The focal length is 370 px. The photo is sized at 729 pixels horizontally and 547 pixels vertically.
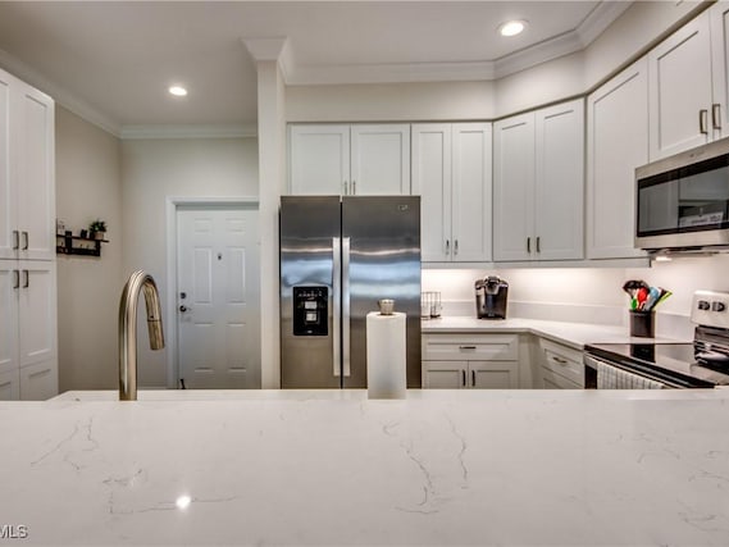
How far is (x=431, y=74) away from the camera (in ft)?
9.30

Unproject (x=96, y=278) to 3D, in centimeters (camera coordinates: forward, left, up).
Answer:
(335, 248, -5)

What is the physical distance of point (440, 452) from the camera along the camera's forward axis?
0.47 m

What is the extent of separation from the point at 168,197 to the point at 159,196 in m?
0.10

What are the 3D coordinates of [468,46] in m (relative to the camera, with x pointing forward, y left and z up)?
(2.59, -0.70, 1.55)

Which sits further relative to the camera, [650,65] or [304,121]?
[304,121]

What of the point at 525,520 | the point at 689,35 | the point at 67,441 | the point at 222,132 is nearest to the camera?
the point at 525,520

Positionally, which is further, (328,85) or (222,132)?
(222,132)

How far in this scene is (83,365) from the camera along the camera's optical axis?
10.2ft

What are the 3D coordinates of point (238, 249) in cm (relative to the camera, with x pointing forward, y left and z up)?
(389, 133, 26)

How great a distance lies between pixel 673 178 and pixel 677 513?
1865 mm

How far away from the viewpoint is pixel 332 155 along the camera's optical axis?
287cm

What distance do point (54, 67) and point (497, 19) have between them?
121 inches

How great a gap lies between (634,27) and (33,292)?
12.0 ft

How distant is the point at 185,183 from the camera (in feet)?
12.4

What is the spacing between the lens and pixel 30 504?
1.14 feet

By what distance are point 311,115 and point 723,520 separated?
2.96 m

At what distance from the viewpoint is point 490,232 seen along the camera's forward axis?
2.93m

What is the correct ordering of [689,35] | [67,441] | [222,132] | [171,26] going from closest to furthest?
[67,441]
[689,35]
[171,26]
[222,132]

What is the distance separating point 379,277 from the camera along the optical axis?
2.45m

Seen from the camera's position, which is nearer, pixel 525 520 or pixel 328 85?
pixel 525 520

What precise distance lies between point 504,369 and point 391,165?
1.70 metres

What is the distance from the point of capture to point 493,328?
2.63 metres
